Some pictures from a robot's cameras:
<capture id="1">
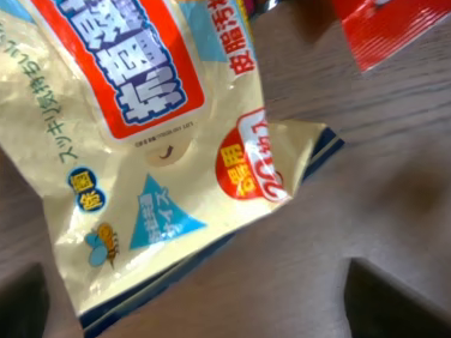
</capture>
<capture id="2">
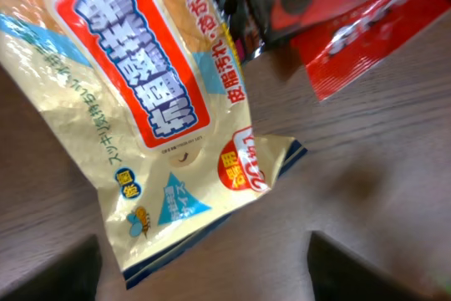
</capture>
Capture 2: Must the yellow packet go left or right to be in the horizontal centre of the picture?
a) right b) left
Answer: a
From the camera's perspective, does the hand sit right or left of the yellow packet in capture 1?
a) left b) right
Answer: b
